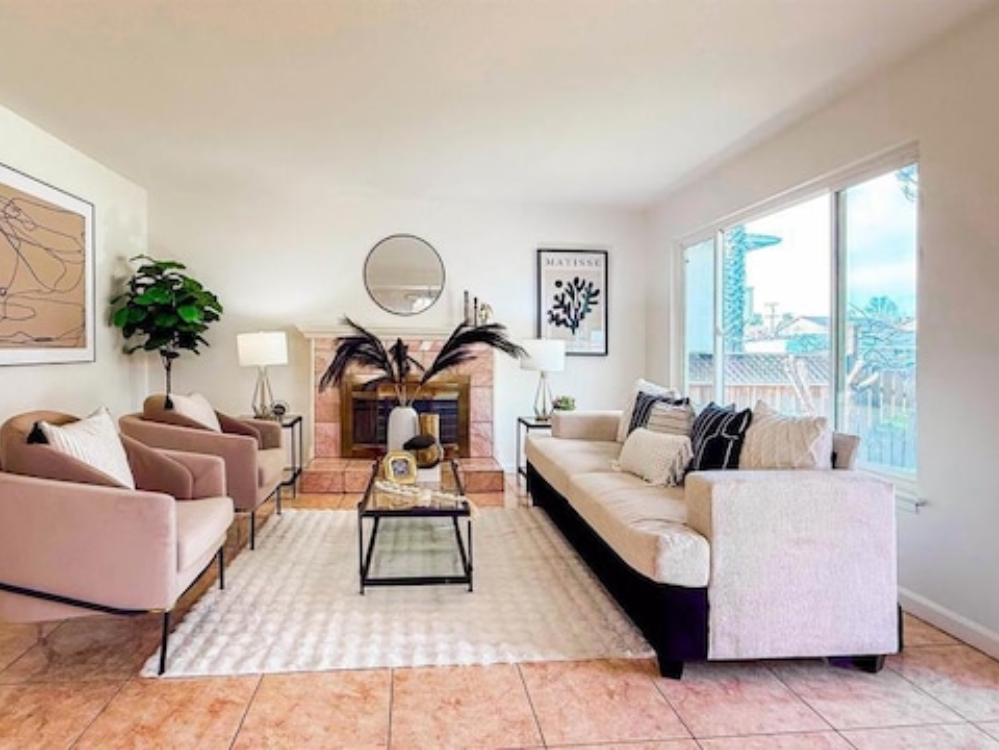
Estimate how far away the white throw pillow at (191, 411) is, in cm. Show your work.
Edge pixels: (167, 397), (220, 423)
Actual span ≈ 35.7 cm
Apparent span = √((220 - 167)² + (423 - 397)²) = 59 px
Focal length ≈ 600 px
Depth = focal length × actual span / apparent span = 600 × 35.7 / 59 = 363.1 cm
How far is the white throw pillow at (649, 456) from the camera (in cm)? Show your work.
Edge pixels: (619, 451), (689, 463)
Actual span ≈ 35.5 cm
Apparent span = √((689 - 619)² + (463 - 451)²) = 71 px
Depth = focal length × actual span / apparent span = 600 × 35.5 / 71 = 300.0 cm
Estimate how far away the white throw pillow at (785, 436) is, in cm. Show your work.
Edge pixels: (744, 438), (832, 437)
Actual span ≈ 35.9 cm
Apparent span = √((832 - 744)² + (438 - 437)²) = 88 px
Depth = focal length × actual span / apparent span = 600 × 35.9 / 88 = 244.8 cm
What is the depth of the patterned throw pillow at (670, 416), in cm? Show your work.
Edge pixels: (648, 414), (693, 421)
Actual span ≈ 25.0 cm
Apparent span = √((693 - 648)² + (421 - 414)²) = 46 px
Depth = focal length × actual span / apparent span = 600 × 25.0 / 46 = 326.1 cm
